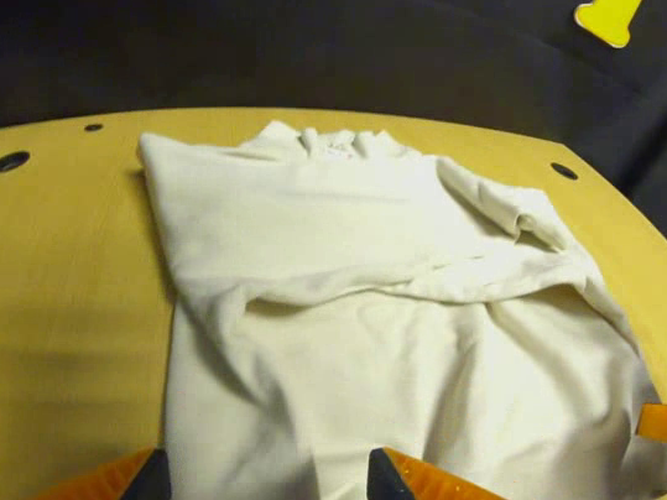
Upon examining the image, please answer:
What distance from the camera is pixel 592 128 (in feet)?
2.11

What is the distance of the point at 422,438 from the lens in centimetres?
21.1

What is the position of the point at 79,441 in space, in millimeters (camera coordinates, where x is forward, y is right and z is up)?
(161, -137, -119)

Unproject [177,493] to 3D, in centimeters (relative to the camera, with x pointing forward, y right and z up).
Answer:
(15.1, -7.4, -13.8)

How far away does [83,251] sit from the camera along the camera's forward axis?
0.914 ft

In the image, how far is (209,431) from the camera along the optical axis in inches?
7.26

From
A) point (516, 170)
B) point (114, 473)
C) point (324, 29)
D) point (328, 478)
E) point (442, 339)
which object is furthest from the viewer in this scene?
point (516, 170)

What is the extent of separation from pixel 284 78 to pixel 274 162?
0.570 ft

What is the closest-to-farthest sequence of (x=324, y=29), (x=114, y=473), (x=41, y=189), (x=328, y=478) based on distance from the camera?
(x=114, y=473) < (x=328, y=478) < (x=41, y=189) < (x=324, y=29)

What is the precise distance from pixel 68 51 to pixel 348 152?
370 millimetres

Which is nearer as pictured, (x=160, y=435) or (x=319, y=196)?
(x=160, y=435)

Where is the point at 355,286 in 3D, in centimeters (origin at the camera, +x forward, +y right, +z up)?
(29.1, 1.7, -3.0)

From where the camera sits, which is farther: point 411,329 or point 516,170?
point 516,170

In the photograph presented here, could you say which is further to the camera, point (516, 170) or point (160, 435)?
point (516, 170)

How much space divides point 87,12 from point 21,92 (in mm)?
155

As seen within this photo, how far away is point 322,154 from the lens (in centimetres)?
42.8

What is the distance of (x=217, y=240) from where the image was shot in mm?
300

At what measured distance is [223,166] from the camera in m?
0.37

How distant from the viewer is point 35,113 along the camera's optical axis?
0.39m

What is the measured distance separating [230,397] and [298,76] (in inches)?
17.75

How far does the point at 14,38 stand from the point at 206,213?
36.3 cm

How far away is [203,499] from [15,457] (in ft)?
0.38

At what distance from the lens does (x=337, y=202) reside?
0.37 m
